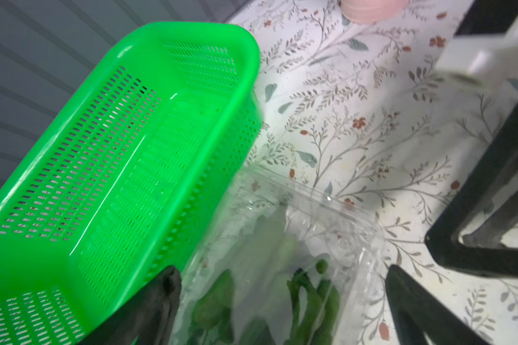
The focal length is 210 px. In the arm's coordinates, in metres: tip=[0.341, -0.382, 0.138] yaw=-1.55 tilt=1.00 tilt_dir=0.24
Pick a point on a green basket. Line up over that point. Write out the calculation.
Green basket: pixel (100, 211)
Spot straight below the gripper: (319, 276)
Error right in the image ≈ -0.328 m
Error up in the image ≈ 0.084 m
Image right, in the arm's axes = (cos(yaw), sin(yaw)) = (cos(-1.55), sin(-1.55)) = (0.021, -1.000)
Image up, in the arm's axes = (-sin(yaw), cos(yaw)) = (1.000, 0.021)
Move = error right × image right + error up × image up = -0.328 × (0.021, -1.000) + 0.084 × (1.000, 0.021) = (0.077, 0.330) m
Goal = tip + move = (0.341, -0.382) + (0.077, 0.330) = (0.418, -0.052) m
Length of the move = √(0.077² + 0.330²) = 0.339 m
Lined up already (within 0.02 m)? 0.339 ≥ 0.02, so no
